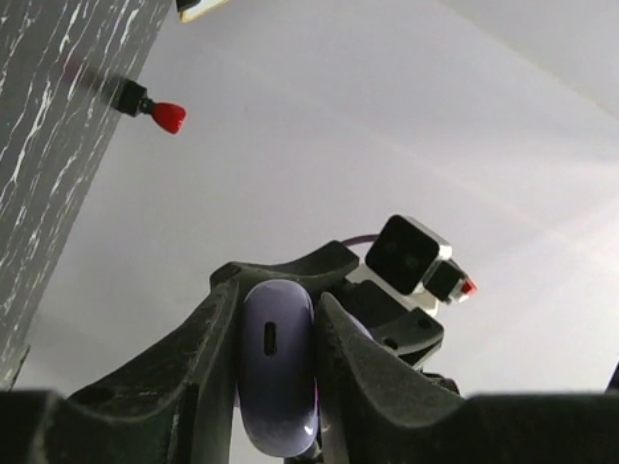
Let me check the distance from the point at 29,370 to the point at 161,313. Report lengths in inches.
Estimated: 7.9 in.
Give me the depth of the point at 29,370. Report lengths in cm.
Maybe 72.1 cm.
